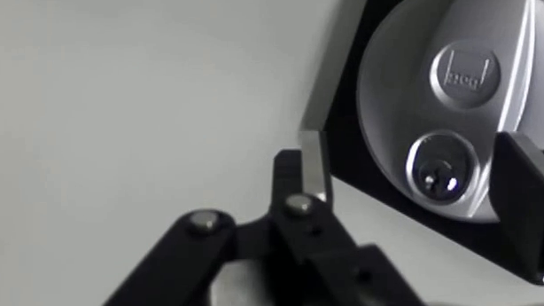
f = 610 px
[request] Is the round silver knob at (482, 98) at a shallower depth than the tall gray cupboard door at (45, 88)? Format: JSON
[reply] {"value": true}
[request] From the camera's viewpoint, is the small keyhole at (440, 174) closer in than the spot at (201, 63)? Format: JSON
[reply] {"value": true}
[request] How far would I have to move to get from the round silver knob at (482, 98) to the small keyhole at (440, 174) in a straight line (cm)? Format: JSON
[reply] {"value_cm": 2.7}
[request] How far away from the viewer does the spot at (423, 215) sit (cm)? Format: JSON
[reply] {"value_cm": 20.4}
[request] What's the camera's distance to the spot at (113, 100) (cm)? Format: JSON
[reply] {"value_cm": 27.8}
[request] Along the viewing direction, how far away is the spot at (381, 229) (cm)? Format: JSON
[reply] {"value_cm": 21.8}
